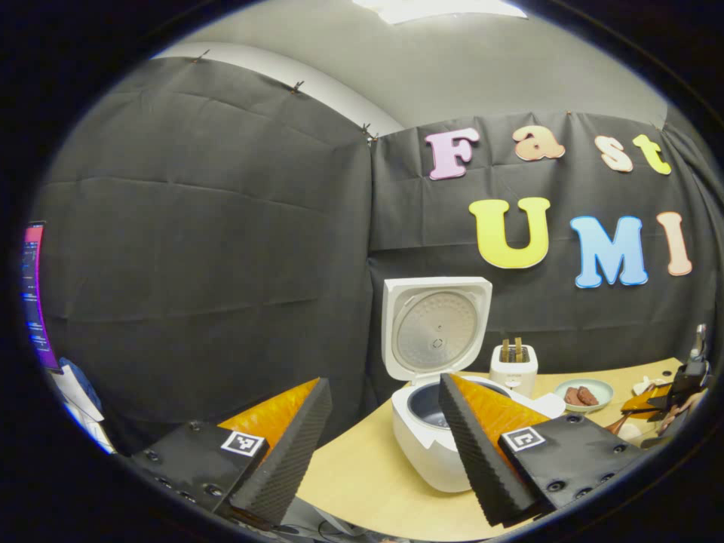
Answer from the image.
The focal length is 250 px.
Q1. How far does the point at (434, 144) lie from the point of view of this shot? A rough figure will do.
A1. Maybe 113 centimeters.

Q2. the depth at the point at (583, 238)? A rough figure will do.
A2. It's 63 centimeters away.

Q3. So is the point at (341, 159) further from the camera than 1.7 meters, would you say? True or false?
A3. false

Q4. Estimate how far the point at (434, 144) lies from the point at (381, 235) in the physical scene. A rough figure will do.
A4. Somewhere around 68 centimeters.

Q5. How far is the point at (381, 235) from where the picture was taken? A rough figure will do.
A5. Close to 126 centimeters.

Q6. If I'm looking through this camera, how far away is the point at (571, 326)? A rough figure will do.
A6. It's about 64 centimeters away.

